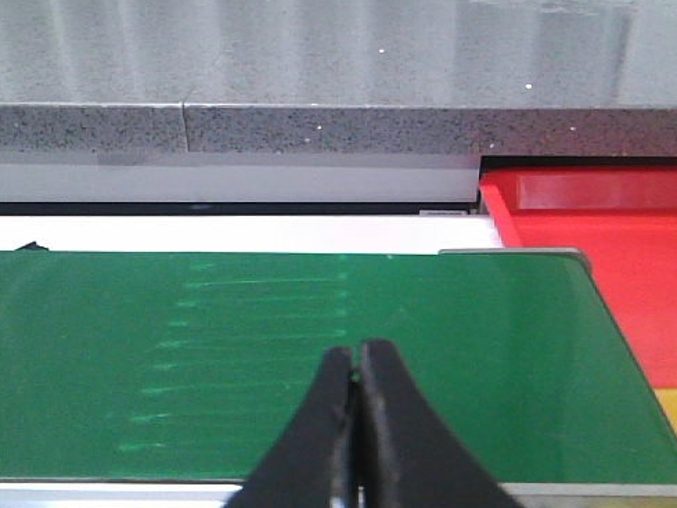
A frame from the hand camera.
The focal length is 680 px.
The real-world distance between the surface at column 92, row 302 and the surface at column 615, row 237 is approximately 373 mm.
In the comparison between the surface at column 569, row 166 and the surface at column 64, row 285, the closer to the camera is the surface at column 64, row 285.
From where the picture was taken, the surface at column 92, row 302 is about 328 mm away.
The distance from the surface at column 661, row 414 to the surface at column 569, row 166 is 296 mm.
The camera depth at the surface at column 661, row 414 is 263 mm.
From the look of it, the surface at column 615, row 237 is 509 mm from the camera.
The depth of the surface at column 202, row 244 is 510 mm.
The range from the camera to the surface at column 129, row 197 is 551 mm.
